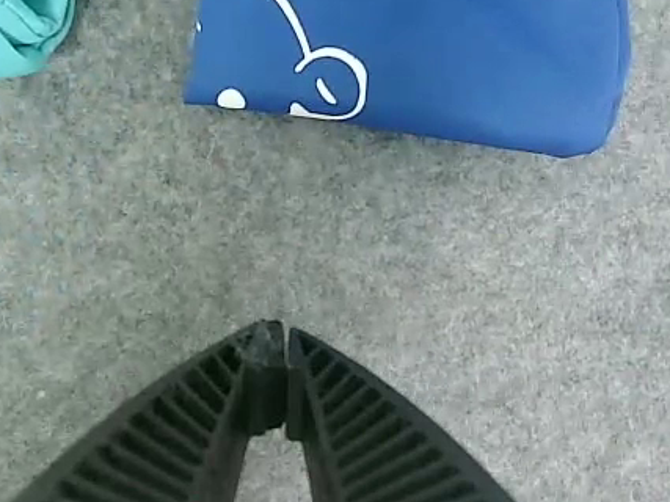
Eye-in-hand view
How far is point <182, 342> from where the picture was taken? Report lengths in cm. 26.1cm
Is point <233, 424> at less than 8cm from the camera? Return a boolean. false
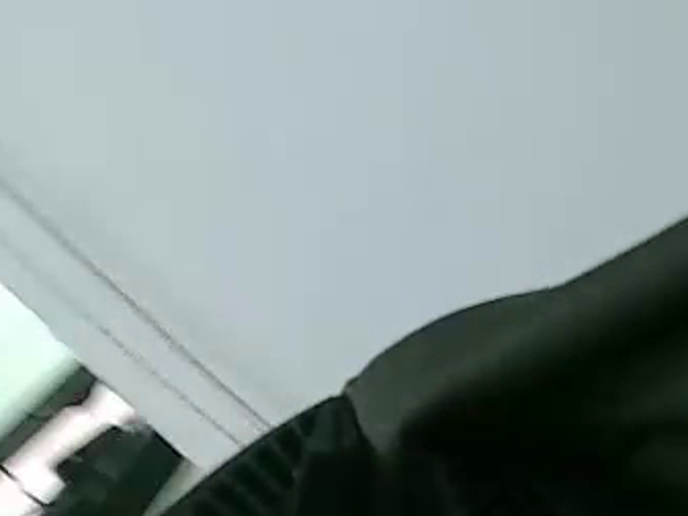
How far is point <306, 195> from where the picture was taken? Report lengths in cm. 52.7cm
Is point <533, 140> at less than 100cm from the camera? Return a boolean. true
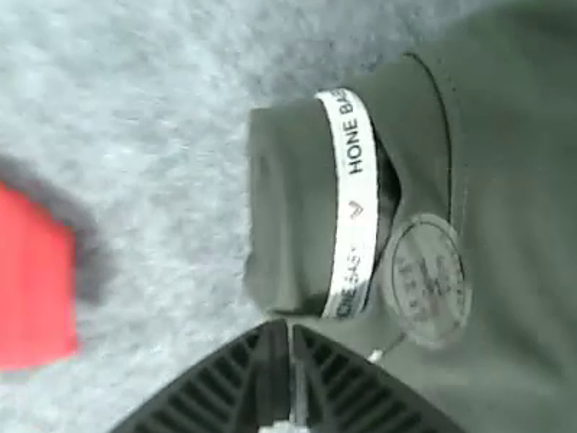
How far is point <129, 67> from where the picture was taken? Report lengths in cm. 19.3cm
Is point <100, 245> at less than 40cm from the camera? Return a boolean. true
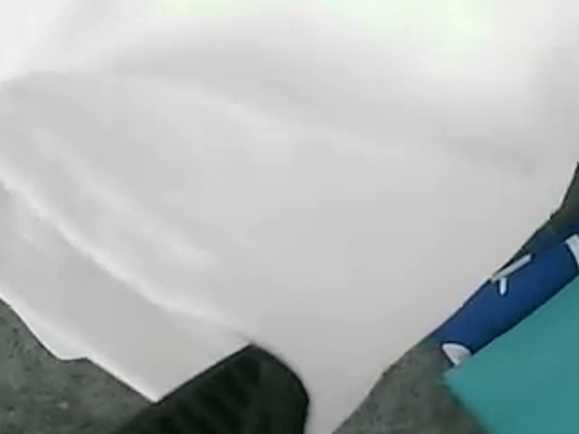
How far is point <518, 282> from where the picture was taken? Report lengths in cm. 24.7cm
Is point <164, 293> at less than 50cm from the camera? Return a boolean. true
